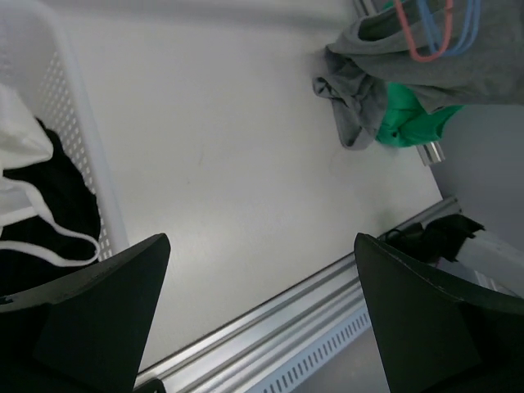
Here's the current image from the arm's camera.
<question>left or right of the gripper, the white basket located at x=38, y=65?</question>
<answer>Left</answer>
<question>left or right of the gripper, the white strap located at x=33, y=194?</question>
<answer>Left</answer>
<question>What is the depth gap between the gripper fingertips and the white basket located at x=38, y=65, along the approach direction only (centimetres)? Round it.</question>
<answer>About 25 cm</answer>
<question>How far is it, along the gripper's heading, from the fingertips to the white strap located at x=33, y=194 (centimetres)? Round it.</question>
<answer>About 8 cm</answer>
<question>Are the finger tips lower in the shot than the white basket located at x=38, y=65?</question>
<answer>Yes</answer>
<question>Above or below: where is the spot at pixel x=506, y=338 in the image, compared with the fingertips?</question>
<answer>Below</answer>
